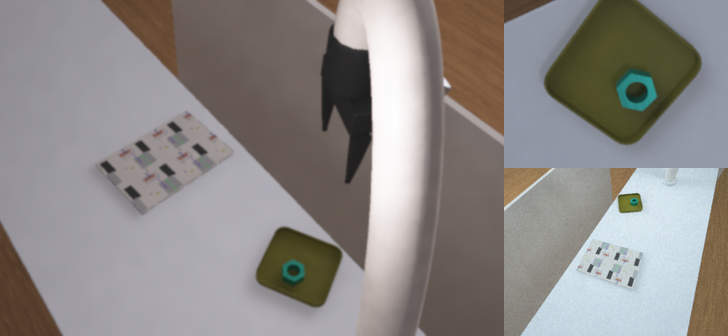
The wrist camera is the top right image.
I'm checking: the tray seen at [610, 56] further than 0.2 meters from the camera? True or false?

True

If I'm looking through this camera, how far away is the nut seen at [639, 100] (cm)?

Its depth is about 43.3 centimeters.

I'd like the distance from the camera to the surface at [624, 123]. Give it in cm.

The depth is 45.5 centimeters.

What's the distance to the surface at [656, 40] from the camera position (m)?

It's about 0.425 meters away.

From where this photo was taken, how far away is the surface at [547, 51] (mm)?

It's 432 millimeters away.

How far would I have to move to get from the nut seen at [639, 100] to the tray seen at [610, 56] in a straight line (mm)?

About 57 millimeters apart.

